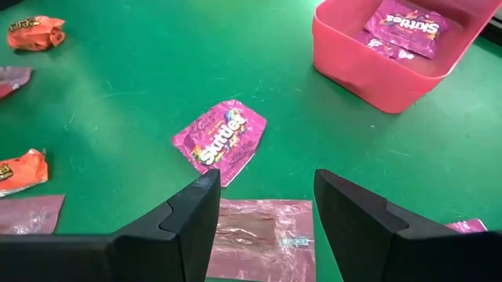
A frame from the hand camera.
Is the magenta packet located at (218, 140)'s width under 30 millimetres? True or false?
false
The pale pink packet located at (263, 247) or the magenta packet located at (218, 140): which one is farther away from the camera?
The magenta packet is more distant.
What's farther from the viewpoint: the pink-red bin located at (389, 82) or the orange-red packet located at (35, 34)?
It's the orange-red packet.
